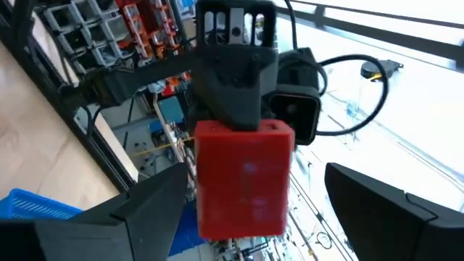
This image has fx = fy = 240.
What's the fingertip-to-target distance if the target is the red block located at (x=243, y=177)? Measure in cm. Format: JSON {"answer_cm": 1.0}
